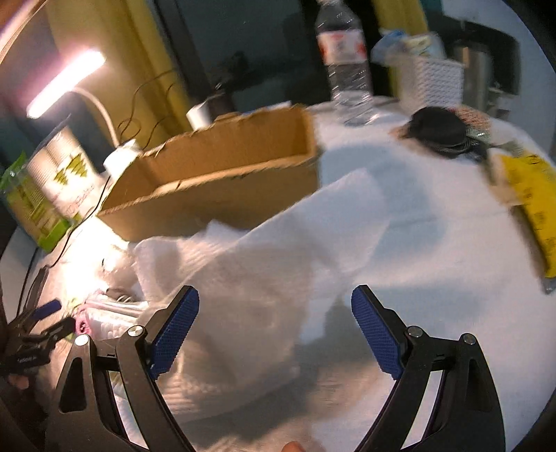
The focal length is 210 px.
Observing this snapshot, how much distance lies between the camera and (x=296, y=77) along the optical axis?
665 millimetres

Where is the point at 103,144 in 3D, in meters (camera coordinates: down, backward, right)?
(-0.263, -0.478, -0.547)

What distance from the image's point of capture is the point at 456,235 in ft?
0.442

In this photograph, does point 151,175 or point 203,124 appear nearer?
point 151,175

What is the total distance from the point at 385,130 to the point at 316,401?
1.082ft

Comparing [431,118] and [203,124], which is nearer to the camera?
[431,118]

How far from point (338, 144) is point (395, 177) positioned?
0.325 ft

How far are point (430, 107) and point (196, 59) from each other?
720 millimetres

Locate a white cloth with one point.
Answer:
(278, 250)

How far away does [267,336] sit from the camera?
129 millimetres

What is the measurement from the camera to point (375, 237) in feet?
0.518

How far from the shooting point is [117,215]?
7.26 inches

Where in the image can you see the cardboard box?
[222, 174]

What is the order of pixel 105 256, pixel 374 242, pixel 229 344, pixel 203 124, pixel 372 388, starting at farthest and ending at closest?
1. pixel 203 124
2. pixel 105 256
3. pixel 374 242
4. pixel 229 344
5. pixel 372 388

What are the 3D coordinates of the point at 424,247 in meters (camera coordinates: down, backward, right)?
(0.016, -0.140, 0.120)

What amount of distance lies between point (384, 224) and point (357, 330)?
0.303 ft

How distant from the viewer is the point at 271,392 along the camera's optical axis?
0.348 ft

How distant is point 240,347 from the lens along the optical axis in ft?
0.410

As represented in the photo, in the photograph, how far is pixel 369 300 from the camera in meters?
0.092
